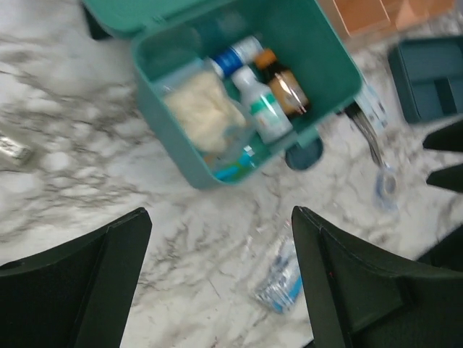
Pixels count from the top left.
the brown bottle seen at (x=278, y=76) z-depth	37.8 cm
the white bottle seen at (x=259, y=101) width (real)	3.9 cm
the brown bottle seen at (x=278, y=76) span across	3.4 cm
